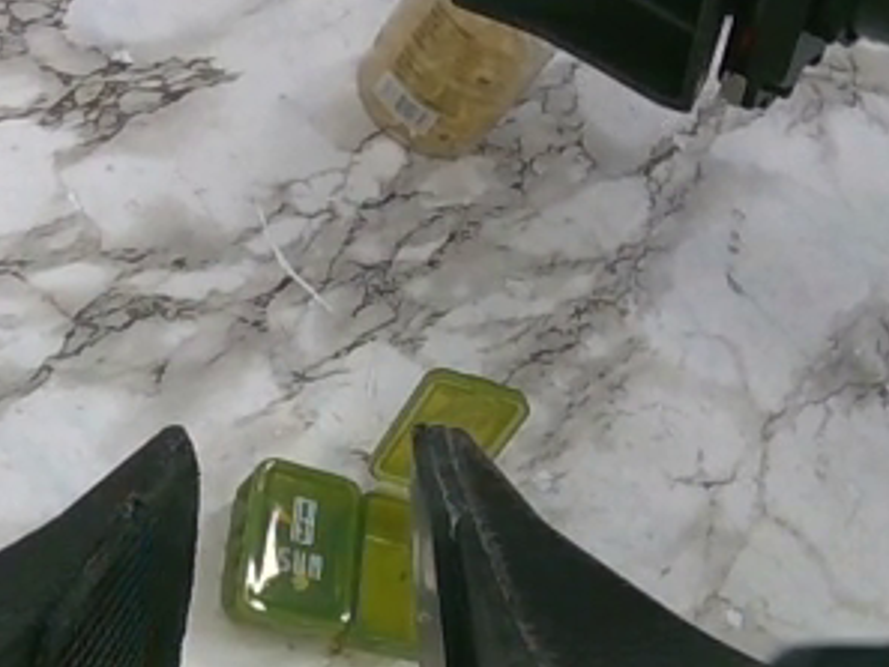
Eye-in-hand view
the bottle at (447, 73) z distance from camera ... 37.3 cm
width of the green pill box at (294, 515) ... 3.1 cm
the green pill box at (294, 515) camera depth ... 28.5 cm
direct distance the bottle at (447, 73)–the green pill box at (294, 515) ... 15.9 cm
